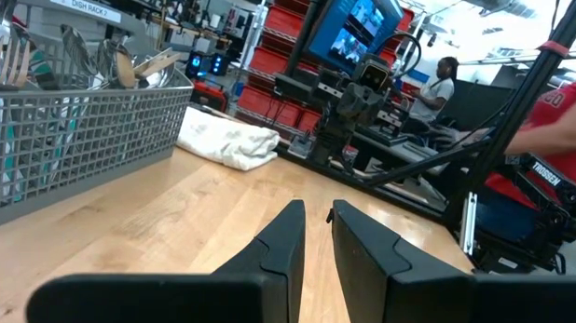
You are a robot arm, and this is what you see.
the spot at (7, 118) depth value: 246 mm
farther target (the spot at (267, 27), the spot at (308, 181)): The spot at (267, 27)
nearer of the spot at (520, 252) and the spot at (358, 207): The spot at (358, 207)
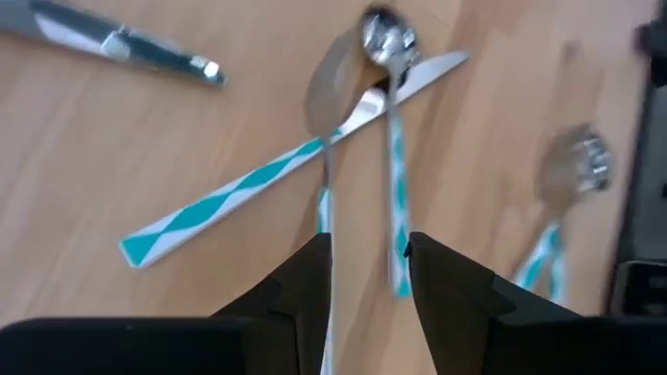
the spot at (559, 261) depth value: 230 mm
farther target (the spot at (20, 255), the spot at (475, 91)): The spot at (475, 91)
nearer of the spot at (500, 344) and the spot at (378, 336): The spot at (500, 344)
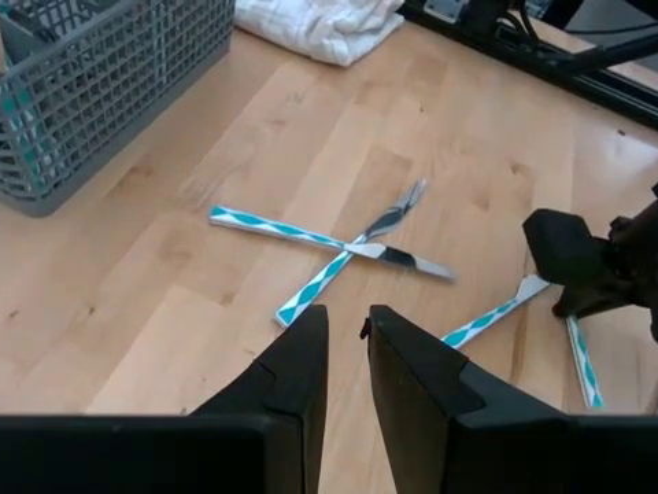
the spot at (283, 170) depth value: 439 mm
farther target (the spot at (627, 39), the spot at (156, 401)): The spot at (627, 39)
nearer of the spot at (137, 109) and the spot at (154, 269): The spot at (154, 269)
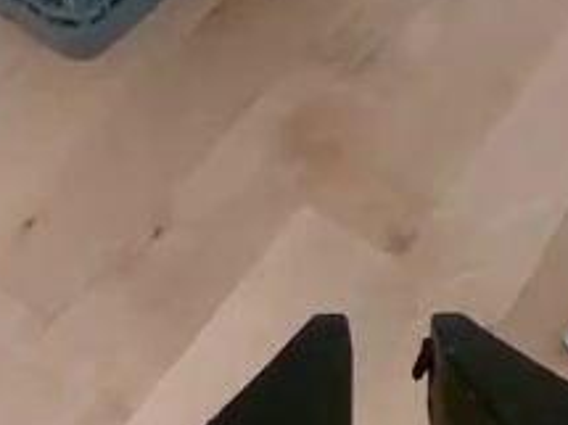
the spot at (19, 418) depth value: 309 mm
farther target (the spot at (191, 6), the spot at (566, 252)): The spot at (191, 6)
